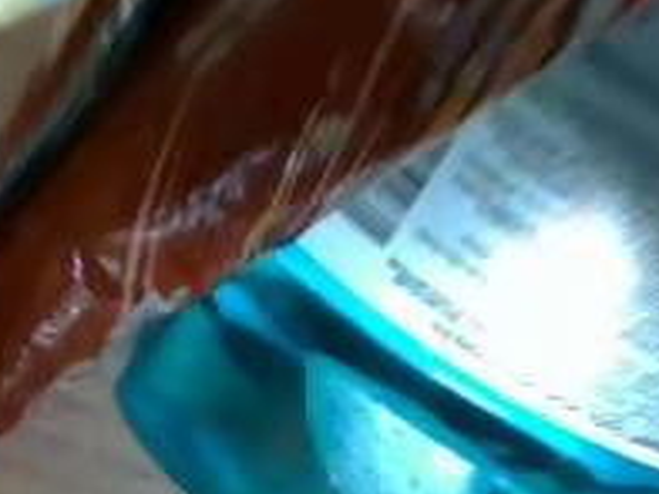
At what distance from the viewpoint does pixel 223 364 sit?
0.125 meters

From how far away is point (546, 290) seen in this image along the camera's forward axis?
11.0 cm

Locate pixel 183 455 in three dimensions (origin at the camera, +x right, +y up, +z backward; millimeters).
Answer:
(-17, -25, -131)

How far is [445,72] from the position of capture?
0.280ft

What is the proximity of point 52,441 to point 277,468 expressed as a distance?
2.59 inches

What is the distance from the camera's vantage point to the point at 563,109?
101mm

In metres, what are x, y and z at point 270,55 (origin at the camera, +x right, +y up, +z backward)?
(-0.005, 0.015, -0.087)

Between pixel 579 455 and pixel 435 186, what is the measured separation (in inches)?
1.34

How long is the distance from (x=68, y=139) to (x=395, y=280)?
0.037 metres

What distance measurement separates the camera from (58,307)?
0.319ft

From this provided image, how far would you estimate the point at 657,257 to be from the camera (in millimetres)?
106

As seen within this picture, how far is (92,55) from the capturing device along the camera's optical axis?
94 mm

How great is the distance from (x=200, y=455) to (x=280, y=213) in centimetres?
4.9

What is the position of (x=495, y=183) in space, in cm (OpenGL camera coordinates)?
(1.6, 0.6, -10.6)

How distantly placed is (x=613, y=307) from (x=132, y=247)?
4.9 centimetres

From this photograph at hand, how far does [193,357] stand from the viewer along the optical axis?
12.6cm

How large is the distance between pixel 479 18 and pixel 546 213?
0.028 meters

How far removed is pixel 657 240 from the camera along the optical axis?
105 mm
